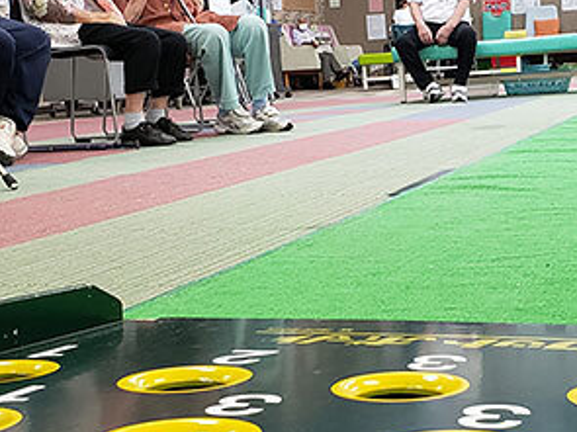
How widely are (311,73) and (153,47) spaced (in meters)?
10.5

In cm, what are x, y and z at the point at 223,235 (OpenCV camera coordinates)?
(-14, 4, 222)

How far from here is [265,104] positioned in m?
5.79

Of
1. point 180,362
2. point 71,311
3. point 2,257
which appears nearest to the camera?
point 180,362

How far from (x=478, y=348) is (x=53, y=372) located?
42cm

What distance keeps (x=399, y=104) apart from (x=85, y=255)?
6.31 meters

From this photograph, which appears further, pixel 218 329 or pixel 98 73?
pixel 98 73

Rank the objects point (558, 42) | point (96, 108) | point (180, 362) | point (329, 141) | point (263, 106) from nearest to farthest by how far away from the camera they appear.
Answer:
point (180, 362), point (329, 141), point (263, 106), point (558, 42), point (96, 108)

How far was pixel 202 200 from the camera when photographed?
2.89m

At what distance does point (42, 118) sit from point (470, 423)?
9.97 metres

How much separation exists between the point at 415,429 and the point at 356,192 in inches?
81.5

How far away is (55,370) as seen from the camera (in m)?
1.05

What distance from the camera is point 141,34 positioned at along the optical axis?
4936mm

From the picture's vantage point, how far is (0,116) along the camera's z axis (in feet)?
14.8

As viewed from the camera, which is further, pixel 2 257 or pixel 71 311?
pixel 2 257

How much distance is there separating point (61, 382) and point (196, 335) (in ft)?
0.62

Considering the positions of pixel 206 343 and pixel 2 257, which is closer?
pixel 206 343

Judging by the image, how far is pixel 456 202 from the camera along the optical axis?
2436 mm

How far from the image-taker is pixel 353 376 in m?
0.91

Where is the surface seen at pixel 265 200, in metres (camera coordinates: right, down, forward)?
(-0.06, -0.04, 2.78)

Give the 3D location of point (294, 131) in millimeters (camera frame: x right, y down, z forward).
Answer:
(39, -470, 5660)

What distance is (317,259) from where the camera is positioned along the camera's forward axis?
184 cm

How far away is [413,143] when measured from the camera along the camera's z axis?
14.2 feet
